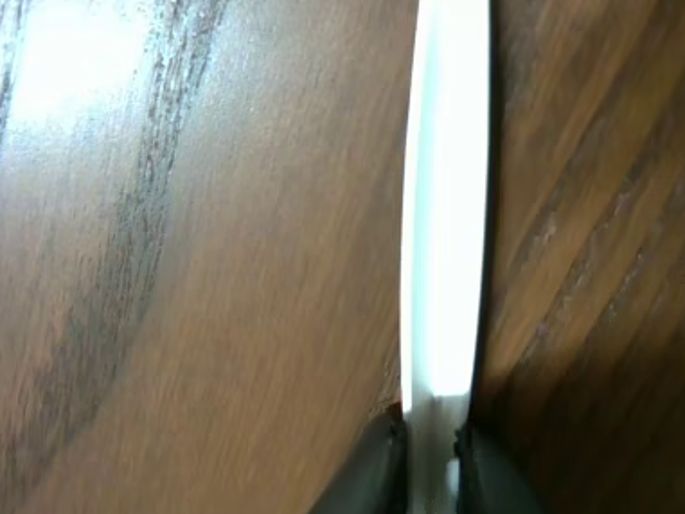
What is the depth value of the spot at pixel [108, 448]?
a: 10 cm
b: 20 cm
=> a
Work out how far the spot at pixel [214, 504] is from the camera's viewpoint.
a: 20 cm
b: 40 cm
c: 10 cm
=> c
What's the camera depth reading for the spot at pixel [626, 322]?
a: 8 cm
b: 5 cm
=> a
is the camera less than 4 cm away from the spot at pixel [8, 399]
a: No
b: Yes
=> a
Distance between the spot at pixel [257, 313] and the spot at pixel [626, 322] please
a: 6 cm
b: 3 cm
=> a
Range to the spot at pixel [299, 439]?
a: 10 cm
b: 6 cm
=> a
